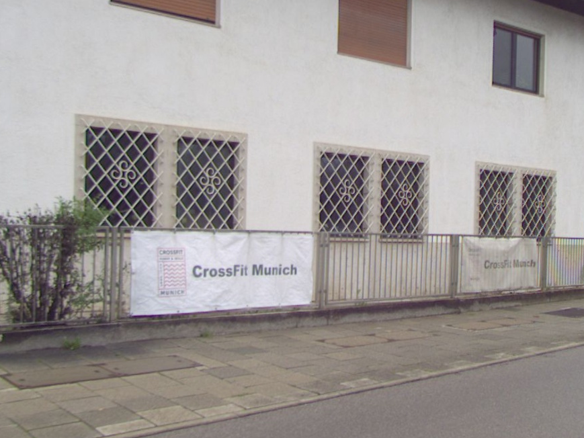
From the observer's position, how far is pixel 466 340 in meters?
7.73

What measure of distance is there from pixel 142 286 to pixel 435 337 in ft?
11.4

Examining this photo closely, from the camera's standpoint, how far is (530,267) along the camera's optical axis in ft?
39.7

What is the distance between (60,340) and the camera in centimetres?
669

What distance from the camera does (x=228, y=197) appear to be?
10.8 meters

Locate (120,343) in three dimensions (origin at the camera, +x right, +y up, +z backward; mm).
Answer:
(-1764, -1239, -6943)

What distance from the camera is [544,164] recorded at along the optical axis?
49.9 ft

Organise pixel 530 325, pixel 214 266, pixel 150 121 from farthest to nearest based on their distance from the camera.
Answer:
pixel 150 121
pixel 530 325
pixel 214 266

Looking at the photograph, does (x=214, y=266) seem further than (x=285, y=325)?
No

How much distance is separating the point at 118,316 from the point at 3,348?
1178 mm

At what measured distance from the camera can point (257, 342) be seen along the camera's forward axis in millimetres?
7393

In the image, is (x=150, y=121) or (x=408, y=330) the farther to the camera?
(x=150, y=121)

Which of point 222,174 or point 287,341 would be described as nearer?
point 287,341

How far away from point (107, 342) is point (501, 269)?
7.08 m

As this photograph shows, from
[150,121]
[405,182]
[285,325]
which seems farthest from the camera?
[405,182]

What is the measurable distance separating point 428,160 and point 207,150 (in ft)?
15.2

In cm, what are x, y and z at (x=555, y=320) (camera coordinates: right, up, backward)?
(397, -147, -985)

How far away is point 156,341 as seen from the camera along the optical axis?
23.5ft

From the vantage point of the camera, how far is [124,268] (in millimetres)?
7576

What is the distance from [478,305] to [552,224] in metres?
5.48

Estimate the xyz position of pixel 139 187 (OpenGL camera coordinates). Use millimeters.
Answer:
(-2354, 461, -10487)

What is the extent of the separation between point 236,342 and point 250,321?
0.78m

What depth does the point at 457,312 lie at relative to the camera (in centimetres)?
1023
